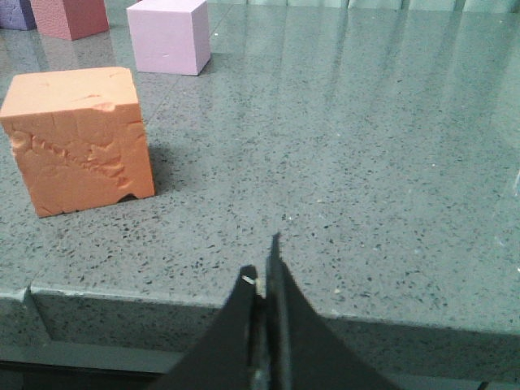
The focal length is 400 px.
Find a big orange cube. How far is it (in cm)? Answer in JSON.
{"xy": [78, 138], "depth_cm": 20.3}
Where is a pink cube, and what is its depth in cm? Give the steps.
Position in the image: (168, 36)
Opposite edges: (131, 37), (209, 37)
Apparent size = 209 - 131 = 78 px
Actual size ≈ 7.9 cm
Distance = focal length * actual size / apparent size = 400 * 7.9 / 78 = 40.5 cm
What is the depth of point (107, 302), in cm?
17.8
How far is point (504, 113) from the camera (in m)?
0.342
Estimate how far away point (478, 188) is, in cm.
25.0
